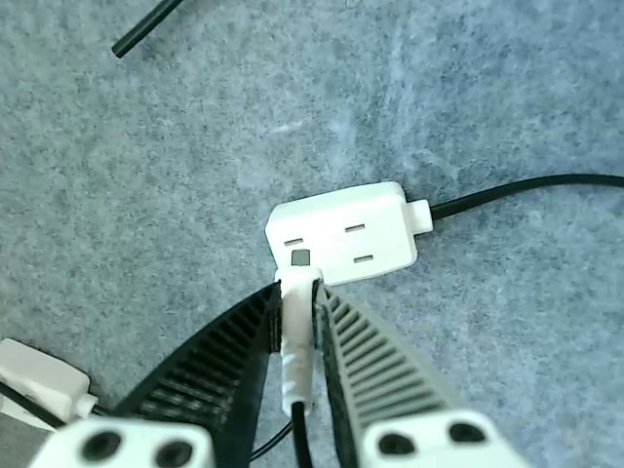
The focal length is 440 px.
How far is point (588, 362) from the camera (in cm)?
17.4
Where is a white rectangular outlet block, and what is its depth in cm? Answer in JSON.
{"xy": [342, 231], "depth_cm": 15.0}
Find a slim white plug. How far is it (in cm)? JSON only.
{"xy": [295, 350], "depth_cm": 13.0}
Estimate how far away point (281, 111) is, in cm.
16.0
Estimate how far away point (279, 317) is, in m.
0.13
